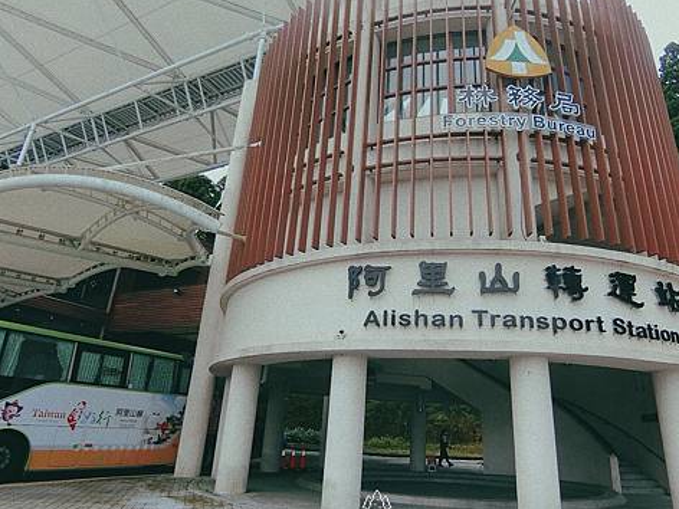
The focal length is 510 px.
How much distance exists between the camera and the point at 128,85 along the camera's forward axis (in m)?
25.1

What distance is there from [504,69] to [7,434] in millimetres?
15108

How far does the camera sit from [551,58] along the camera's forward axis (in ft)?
45.5

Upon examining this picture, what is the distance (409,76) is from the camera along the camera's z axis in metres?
14.8

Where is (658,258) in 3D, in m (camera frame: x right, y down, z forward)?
(7.61, 0.09, 11.81)

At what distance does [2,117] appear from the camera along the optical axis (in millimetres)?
33889

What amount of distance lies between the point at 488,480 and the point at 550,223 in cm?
993

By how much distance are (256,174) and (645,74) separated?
12.2m

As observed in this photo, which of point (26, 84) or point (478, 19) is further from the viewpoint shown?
point (26, 84)

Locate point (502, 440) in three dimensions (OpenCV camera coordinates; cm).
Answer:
(610, 694, 1900)

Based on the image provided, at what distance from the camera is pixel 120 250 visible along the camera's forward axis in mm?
20114

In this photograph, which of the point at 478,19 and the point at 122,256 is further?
the point at 122,256

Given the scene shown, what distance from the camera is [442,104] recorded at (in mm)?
13853

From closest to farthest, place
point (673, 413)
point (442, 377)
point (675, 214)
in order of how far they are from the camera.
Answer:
point (673, 413) < point (675, 214) < point (442, 377)

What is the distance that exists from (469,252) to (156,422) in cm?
1124

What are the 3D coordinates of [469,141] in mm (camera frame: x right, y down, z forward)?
(3327, -2883, 12852)

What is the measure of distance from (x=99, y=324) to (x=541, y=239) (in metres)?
21.1

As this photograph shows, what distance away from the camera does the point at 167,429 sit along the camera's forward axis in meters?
16.8

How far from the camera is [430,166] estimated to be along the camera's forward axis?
40.9 ft

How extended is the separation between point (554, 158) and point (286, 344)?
7.76 meters

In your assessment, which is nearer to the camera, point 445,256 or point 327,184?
point 445,256

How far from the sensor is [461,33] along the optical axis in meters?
14.8

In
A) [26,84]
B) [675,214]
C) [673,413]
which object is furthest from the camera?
[26,84]
